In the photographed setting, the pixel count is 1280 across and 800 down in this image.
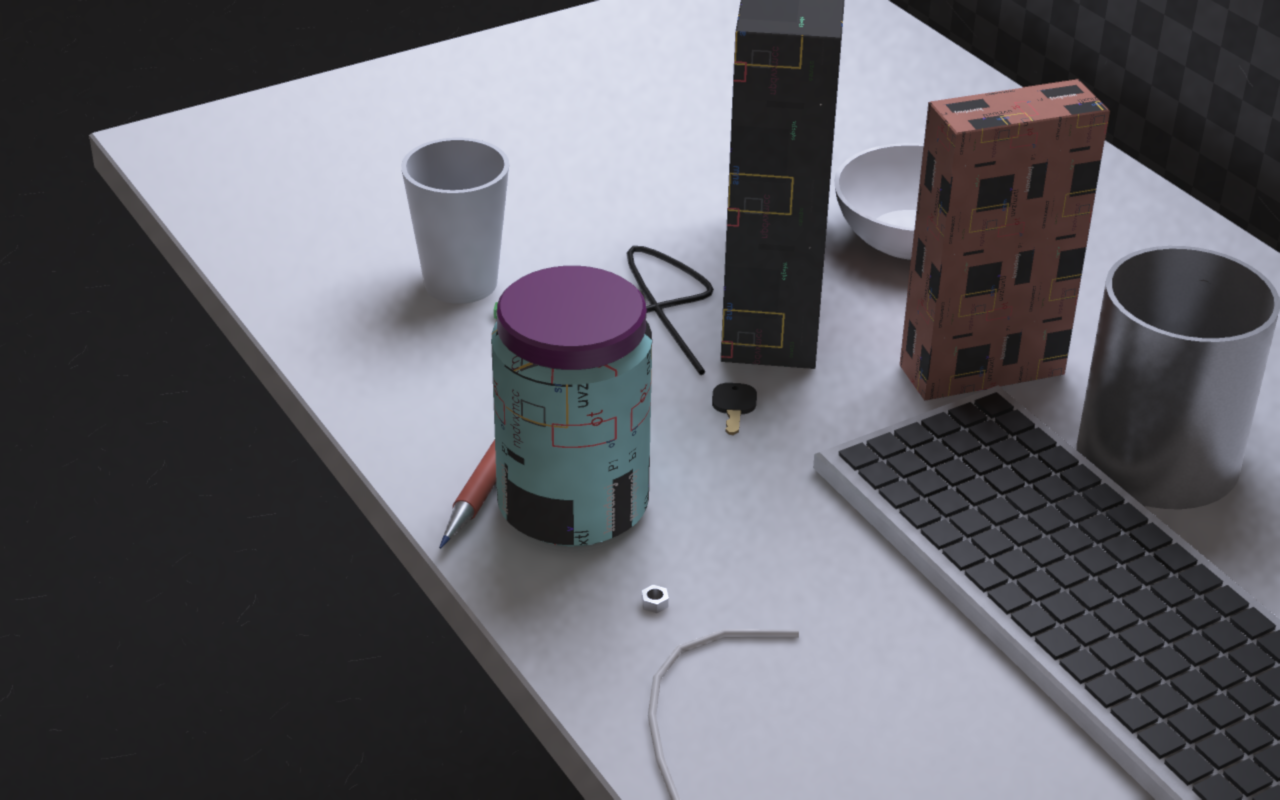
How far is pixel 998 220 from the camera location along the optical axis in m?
1.151

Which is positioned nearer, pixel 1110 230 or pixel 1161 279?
pixel 1161 279

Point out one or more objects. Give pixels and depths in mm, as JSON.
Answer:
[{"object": "nut", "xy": [657, 594], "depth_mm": 1075}, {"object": "marker", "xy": [472, 494], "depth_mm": 1121}]

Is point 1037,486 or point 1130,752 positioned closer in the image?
point 1130,752

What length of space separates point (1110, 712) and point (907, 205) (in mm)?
475

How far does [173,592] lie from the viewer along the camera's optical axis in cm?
212.7

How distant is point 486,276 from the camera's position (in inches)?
50.54

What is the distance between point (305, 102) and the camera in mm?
1490

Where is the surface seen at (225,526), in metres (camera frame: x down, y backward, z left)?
(0.135, -2.211, 0.443)

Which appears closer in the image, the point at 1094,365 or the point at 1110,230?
the point at 1094,365

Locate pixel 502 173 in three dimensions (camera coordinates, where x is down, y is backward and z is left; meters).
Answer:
(-0.137, -1.248, 0.083)

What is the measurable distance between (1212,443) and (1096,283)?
226 mm

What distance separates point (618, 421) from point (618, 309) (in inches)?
2.26

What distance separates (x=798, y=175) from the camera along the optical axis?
1159mm

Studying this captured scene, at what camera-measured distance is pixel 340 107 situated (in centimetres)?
148.5

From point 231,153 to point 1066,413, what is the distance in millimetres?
604

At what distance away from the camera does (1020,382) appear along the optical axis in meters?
1.230

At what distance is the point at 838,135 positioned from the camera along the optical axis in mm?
1462
